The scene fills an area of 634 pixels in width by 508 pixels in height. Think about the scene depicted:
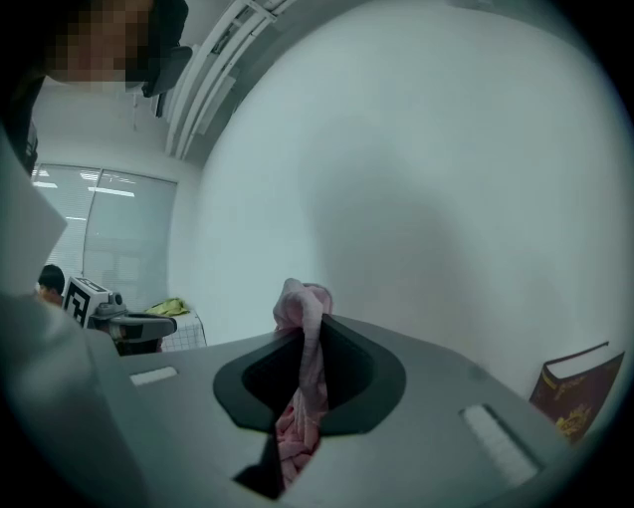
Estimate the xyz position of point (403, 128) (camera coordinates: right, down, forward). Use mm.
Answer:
(146, -210, 189)

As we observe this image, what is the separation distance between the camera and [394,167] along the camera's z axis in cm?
20.6

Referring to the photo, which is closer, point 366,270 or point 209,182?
point 366,270

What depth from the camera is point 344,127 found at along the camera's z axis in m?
0.263

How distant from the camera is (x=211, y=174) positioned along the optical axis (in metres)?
0.980

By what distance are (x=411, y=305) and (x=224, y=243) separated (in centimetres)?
74.4

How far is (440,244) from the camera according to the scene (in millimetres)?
170

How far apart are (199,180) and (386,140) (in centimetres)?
193.6

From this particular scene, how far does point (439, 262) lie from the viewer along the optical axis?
0.560ft

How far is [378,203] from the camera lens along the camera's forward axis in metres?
0.226

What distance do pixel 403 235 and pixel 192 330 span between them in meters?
1.585

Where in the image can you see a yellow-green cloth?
(172, 306)

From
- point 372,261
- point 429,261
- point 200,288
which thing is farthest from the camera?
point 200,288

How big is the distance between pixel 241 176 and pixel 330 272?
0.598 m

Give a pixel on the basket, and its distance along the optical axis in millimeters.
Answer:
(192, 330), 993 millimeters

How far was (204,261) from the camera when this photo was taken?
2.806 feet

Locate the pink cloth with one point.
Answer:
(302, 397)

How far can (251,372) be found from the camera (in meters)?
0.054

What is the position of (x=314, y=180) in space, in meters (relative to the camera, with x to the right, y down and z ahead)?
(-0.007, -0.161, 0.312)

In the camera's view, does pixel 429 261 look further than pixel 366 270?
No
